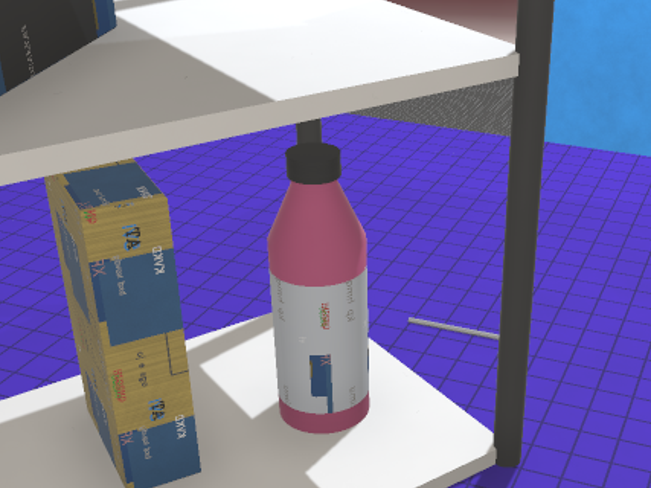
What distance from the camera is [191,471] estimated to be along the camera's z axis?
0.570 meters

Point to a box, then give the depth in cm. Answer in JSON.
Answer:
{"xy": [127, 319], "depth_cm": 51.6}

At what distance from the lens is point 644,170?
0.992m

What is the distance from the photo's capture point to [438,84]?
0.456 metres

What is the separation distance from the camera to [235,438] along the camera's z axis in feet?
1.973

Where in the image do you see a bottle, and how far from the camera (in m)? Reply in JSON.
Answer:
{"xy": [319, 296], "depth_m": 0.559}

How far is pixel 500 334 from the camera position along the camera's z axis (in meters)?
0.546

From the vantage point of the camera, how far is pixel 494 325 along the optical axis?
0.728 meters

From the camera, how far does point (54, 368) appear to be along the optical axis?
0.701 meters
